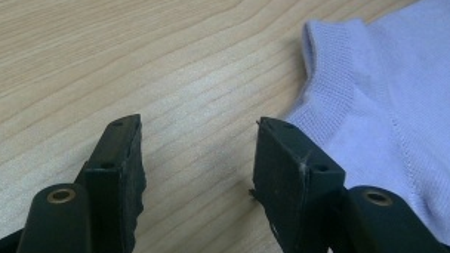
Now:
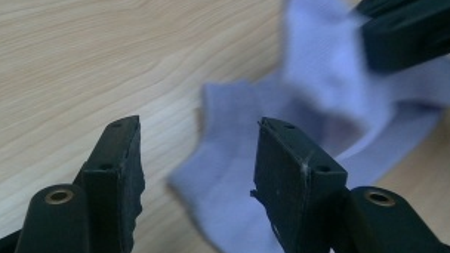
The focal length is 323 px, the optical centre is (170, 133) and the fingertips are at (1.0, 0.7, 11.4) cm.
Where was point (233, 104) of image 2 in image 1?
[343, 47]
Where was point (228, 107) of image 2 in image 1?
[338, 50]
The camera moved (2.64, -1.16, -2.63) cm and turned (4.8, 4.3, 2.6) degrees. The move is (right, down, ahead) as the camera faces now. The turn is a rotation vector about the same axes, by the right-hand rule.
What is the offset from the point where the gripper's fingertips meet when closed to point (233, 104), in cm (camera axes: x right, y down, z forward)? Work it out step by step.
Match in image 1: (343, 47)
Lens distortion: small
Without the rotation = (343, 47) rotated by (-4.8, -4.3, -2.6) degrees = (307, 71)
Disparity in x = 307 − 233 = 74 px
Pixels from centre = 307 − 170 = 137 px
Depth = (focal length × move right − pixels from centre × move ahead) / disparity = (323 × 2.64 − 137 × (-2.63)) / 74 = (852.72 − (-360.31)) / 74 = 1213.03 / 74 = 16.4 cm
Right of the camera = (x − centre x) × depth / focal length = (233 − 170) × 16.4 / 323 = 3.2 cm
Down from the camera = (y − centre y) × depth / focal length = (104 − 133) × 16.4 / 323 = -1.5 cm
From the fingertips = (right, down, depth) − fingertips = (3.2, -1.5, 16.4) − (1.0, 0.7, 11.4) = (2.2, -2.2, 5.0) cm
Between the fingers? no
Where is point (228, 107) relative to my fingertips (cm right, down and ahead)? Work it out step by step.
Match in image 1: (338, 50)
Lens distortion: small
Without the rotation = (338, 50) rotated by (-4.8, -4.3, -2.6) degrees = (303, 74)
Disparity in x = 303 − 228 = 75 px
Pixels from centre = 303 − 170 = 133 px
Depth = (focal length × move right − pixels from centre × move ahead) / disparity = (323 × 2.64 − 133 × (-2.63)) / 75 = (852.72 − (-349.79)) / 75 = 1202.51 / 75 = 16.0 cm
Right of the camera = (x − centre x) × depth / focal length = (228 − 170) × 16.0 / 323 = 2.9 cm
Down from the camera = (y − centre y) × depth / focal length = (107 − 133) × 16.0 / 323 = -1.3 cm
From the fingertips = (right, down, depth) − fingertips = (2.9, -1.3, 16.0) − (1.0, 0.7, 11.4) = (1.9, -2.0, 4.6) cm
Between the fingers? no
